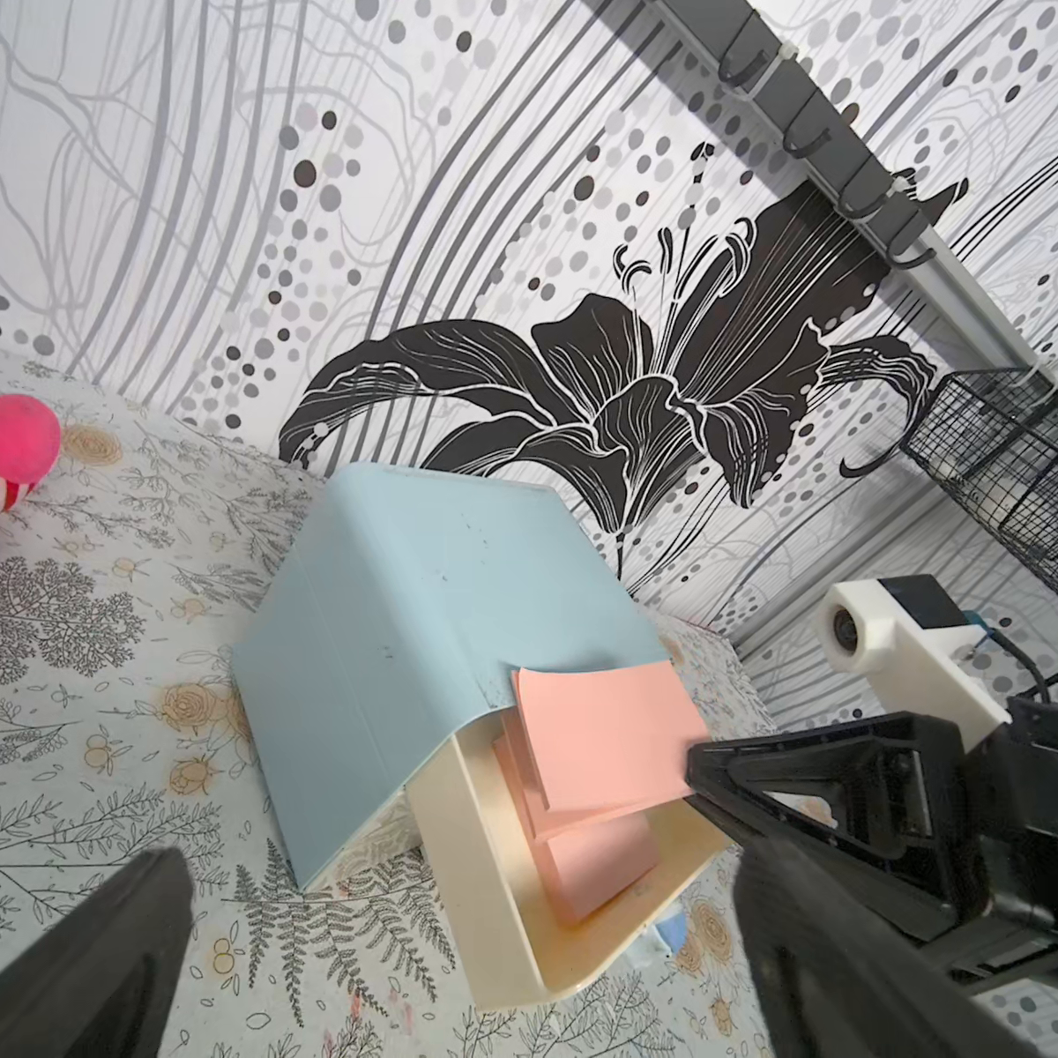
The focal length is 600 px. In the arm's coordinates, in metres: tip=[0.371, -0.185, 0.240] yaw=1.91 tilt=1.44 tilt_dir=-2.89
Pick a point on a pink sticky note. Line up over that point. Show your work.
Pink sticky note: at (616, 725)
Where the gripper would land: below the picture
Gap right in the picture ≈ 0.109 m
Gap up in the picture ≈ 0.101 m
Picture right, in the arm's axes = (cos(yaw), sin(yaw)) = (cos(1.91), sin(1.91)) = (-0.333, 0.943)
Picture up, in the arm's axes = (-sin(yaw), cos(yaw)) = (-0.943, -0.333)
Move = gap right * picture right + gap up * picture up = 0.109 * (-0.333, 0.943) + 0.101 * (-0.943, -0.333) = (-0.132, 0.069) m
Goal = tip + move = (0.371, -0.185) + (-0.132, 0.069) = (0.239, -0.116) m
Length of the move = sqrt((-0.132)^2 + 0.069^2) = 0.149 m
Lined up to begin with (within 0.02 m)? 0.149 >= 0.02, so no
